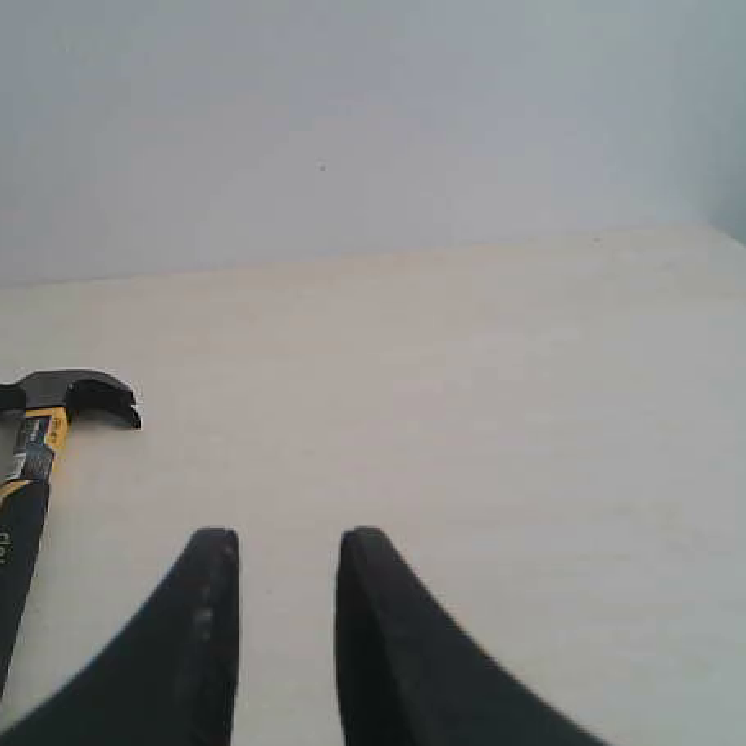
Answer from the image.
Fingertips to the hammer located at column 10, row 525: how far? The distance separating the hammer located at column 10, row 525 from the fingertips is 29.6 cm.
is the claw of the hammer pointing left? No, it points right.
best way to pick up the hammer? Grip it firmly by the handle.
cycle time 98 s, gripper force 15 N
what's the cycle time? The cycle time is 98 s.
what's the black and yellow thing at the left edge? A claw hammer.
